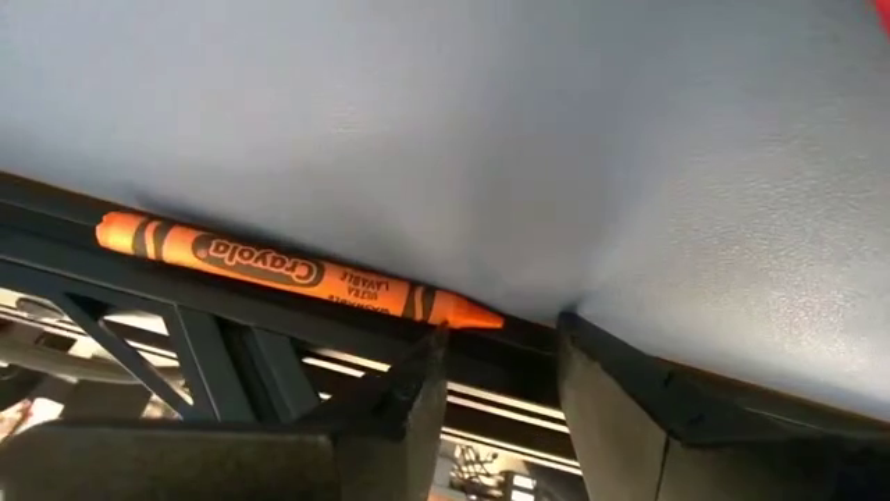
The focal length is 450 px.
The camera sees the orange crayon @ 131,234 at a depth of 10.4 cm.
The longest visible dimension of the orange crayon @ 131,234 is 9.8 cm.
